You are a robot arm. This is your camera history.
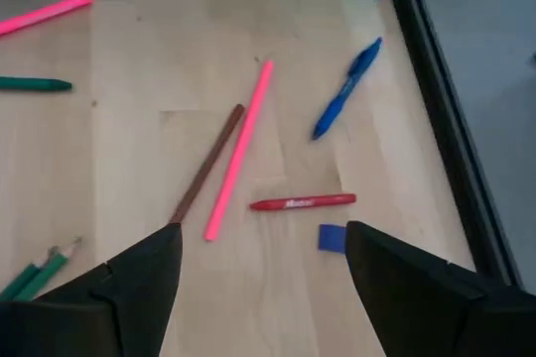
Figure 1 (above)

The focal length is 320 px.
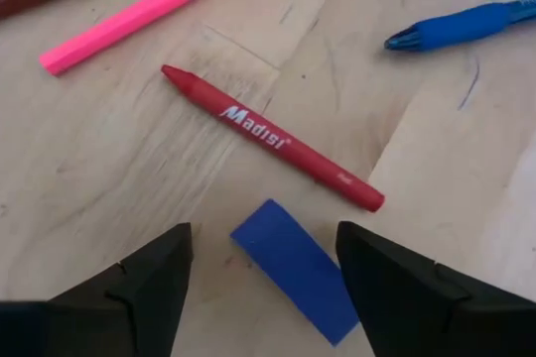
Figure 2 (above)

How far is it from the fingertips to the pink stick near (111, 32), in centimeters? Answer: That's about 8.5cm.
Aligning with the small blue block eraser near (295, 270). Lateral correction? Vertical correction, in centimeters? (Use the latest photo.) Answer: Adjust 1.0cm to the right and 0.8cm down.
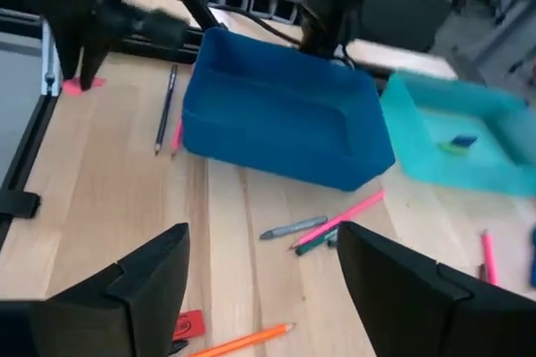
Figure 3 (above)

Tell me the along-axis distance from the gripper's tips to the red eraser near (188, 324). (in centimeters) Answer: Still 11.6cm.
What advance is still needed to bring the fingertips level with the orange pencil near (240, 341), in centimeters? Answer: Something like 11.5cm.
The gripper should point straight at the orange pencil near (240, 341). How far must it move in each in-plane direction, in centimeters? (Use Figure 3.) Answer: Adjust 0.4cm to the left and 17.2cm down.
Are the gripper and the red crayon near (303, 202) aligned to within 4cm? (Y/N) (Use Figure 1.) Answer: N
